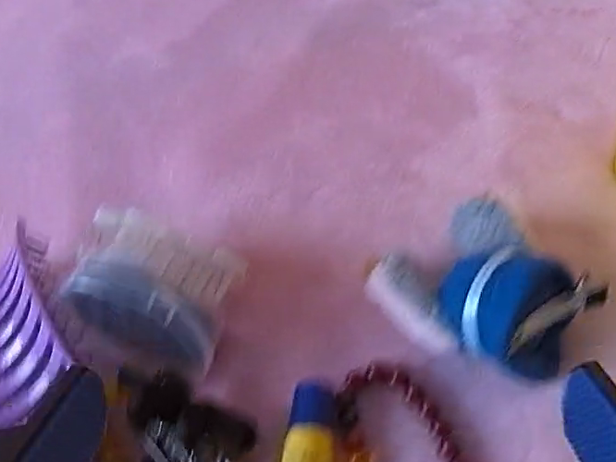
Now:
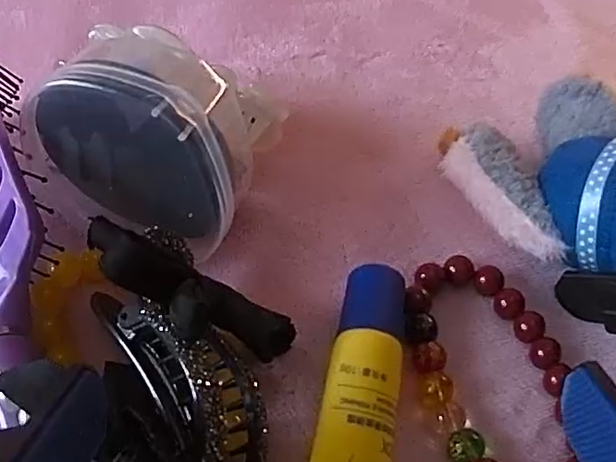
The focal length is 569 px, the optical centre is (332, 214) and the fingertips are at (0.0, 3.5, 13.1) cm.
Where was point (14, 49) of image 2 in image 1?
[34, 206]
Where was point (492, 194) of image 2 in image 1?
[400, 310]
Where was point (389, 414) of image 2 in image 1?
out of view
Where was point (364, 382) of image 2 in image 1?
[304, 460]
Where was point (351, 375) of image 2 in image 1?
[296, 457]
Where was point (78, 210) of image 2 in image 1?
[108, 362]
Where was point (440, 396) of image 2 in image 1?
out of view
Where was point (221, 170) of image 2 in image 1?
[200, 329]
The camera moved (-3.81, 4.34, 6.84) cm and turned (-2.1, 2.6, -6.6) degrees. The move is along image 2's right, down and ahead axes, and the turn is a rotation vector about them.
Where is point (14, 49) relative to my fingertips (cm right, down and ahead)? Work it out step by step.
Match in image 1: (34, 206)
Lens distortion: too large to triangulate
Depth by eye ≈ 25.7 cm
Right of the camera ≈ -16.8 cm
Down from the camera ≈ -8.7 cm
Offset = (right, down, depth) - fingertips = (-16.8, -8.7, 25.7) - (0.0, 3.5, 13.1) = (-16.8, -12.2, 12.6) cm
Between the fingers? no
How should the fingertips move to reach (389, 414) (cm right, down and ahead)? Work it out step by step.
Match in image 1: out of view, so can't triangulate
Depth by eye ≈ 13.2 cm
Right of the camera ≈ 1.4 cm
Down from the camera ≈ 4.9 cm
Offset = (right, down, depth) - fingertips = (1.4, 4.9, 13.2) - (0.0, 3.5, 13.1) = (1.4, 1.4, 0.1) cm
Between the fingers? maybe
